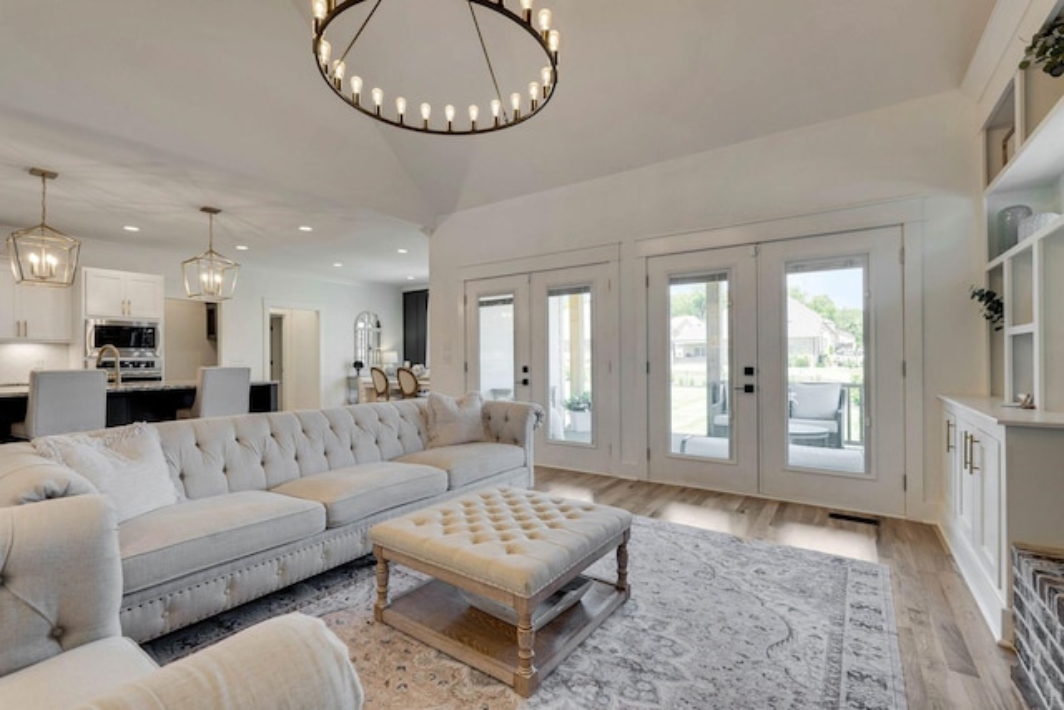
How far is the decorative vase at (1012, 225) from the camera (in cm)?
308.0
